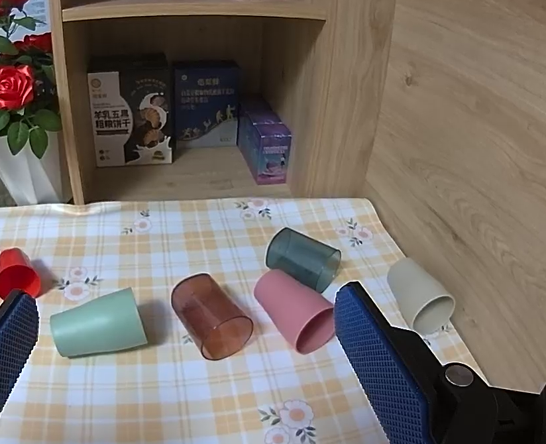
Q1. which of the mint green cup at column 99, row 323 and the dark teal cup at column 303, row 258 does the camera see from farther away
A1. the dark teal cup

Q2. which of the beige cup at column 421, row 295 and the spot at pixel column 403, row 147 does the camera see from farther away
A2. the spot at pixel column 403, row 147

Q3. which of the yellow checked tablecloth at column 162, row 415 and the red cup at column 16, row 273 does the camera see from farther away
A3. the red cup

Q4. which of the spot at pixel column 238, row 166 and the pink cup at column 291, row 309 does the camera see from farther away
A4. the spot at pixel column 238, row 166

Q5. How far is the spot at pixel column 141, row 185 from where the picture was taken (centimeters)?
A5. approx. 80.8 centimeters

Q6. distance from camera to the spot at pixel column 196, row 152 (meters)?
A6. approx. 0.943 meters

